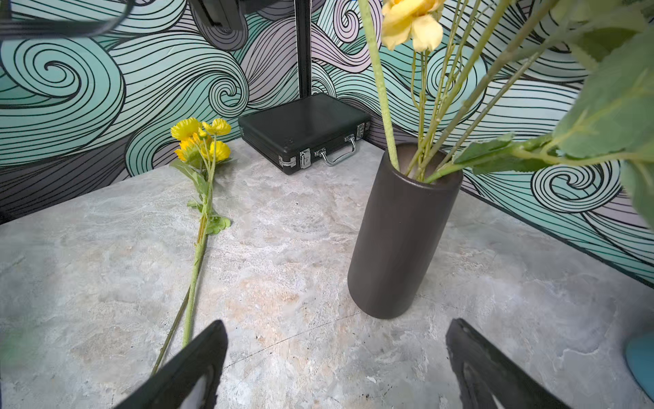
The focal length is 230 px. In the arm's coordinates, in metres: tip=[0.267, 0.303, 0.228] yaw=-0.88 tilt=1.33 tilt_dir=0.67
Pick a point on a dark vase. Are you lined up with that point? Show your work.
Dark vase: pixel (409, 206)
Spot straight below the gripper: below the picture
Gap right in the picture: about 0.071 m
Gap up in the picture: about 0.119 m
Picture right, in the arm's axes = (cos(yaw), sin(yaw)) = (cos(-0.88), sin(-0.88)) = (0.637, -0.771)
Picture up, in the arm's axes = (-sin(yaw), cos(yaw)) = (0.771, 0.637)
Move = gap right * picture right + gap up * picture up = 0.071 * (0.637, -0.771) + 0.119 * (0.771, 0.637) = (0.137, 0.021) m
Target = tip + move = (0.267, 0.303) + (0.137, 0.021) = (0.404, 0.324) m
Distance to move = sqrt(0.137^2 + 0.021^2) = 0.139 m
Lined up (within 0.02 m)? 0.139 >= 0.02, so no
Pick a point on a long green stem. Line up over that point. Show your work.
Long green stem: pixel (393, 161)
Spot straight below the gripper: below the picture
Gap right in the picture: about 0.055 m
Gap up in the picture: about 0.149 m
Picture right, in the arm's axes = (cos(yaw), sin(yaw)) = (cos(-0.88), sin(-0.88)) = (0.637, -0.771)
Picture up, in the arm's axes = (-sin(yaw), cos(yaw)) = (0.771, 0.637)
Move = gap right * picture right + gap up * picture up = 0.055 * (0.637, -0.771) + 0.149 * (0.771, 0.637) = (0.150, 0.053) m
Target = tip + move = (0.267, 0.303) + (0.150, 0.053) = (0.417, 0.356) m
Distance to move = sqrt(0.150^2 + 0.053^2) = 0.159 m
Lined up before the move (within 0.02 m)? 0.159 >= 0.02, so no
